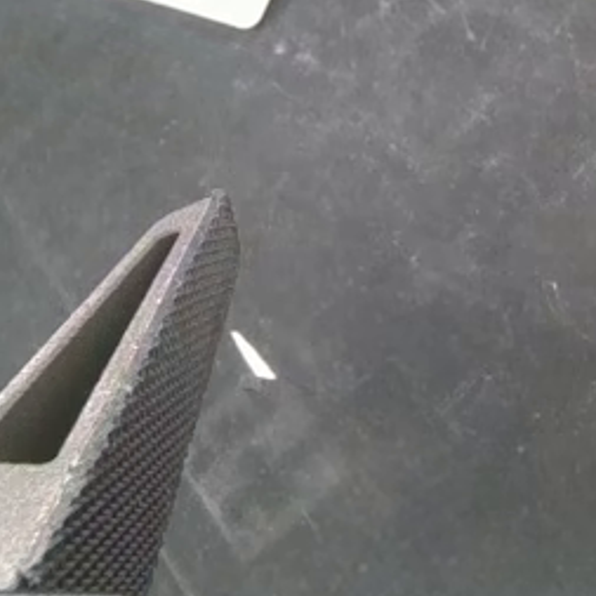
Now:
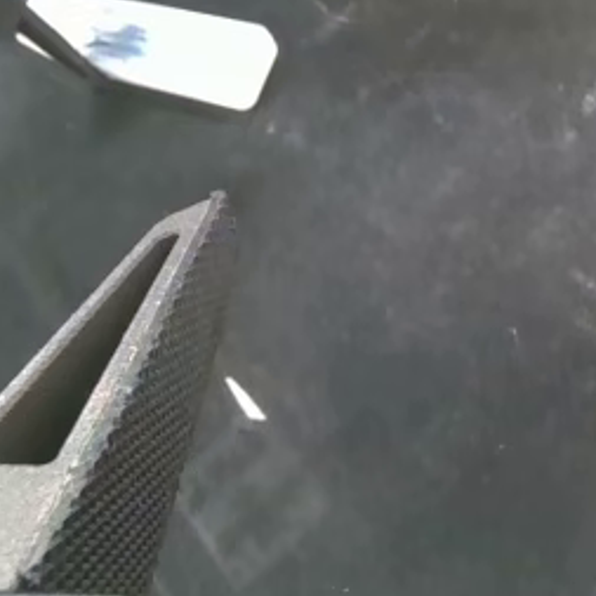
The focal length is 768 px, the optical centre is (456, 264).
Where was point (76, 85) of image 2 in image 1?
out of view
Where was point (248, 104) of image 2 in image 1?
[253, 21]
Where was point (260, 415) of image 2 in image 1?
[269, 374]
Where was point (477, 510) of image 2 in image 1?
[509, 484]
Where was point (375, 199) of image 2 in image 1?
[398, 127]
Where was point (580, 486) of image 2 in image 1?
out of view
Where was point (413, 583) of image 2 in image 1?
[437, 562]
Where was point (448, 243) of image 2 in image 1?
[481, 180]
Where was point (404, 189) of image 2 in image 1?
[430, 117]
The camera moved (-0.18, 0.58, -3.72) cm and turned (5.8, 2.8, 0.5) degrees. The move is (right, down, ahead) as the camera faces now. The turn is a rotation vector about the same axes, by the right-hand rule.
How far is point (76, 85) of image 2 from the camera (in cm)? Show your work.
Match in image 1: out of view, so can't triangulate
Depth by eye ≈ 35.1 cm
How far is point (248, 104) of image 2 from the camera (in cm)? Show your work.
Match in image 1: (253, 21)
Lens distortion: small
Corrected for the turn = (253, 21) rotated by (-5.8, -2.8, -0.5) degrees = (216, 103)
Parallax in x = 216 − 248 = -32 px
Pixels from centre = 216 − 456 = -240 px
Depth = (focal length × move right − pixels from centre × move ahead) ÷ parallax = (768 × (-0.18) − (-240) × (-3.72)) ÷ (-32) = (-138.24 − 892.8) ÷ (-32) = -1031.04 ÷ (-32) = 32.2 cm
